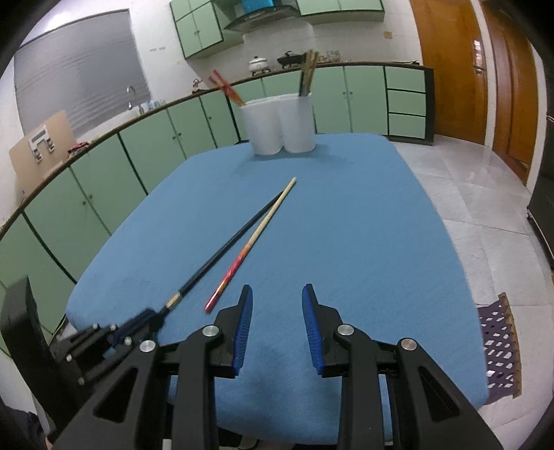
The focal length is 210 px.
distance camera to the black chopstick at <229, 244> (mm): 251
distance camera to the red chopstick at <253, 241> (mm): 246
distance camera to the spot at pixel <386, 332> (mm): 137
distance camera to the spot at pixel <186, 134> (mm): 1644
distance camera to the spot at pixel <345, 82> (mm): 1488
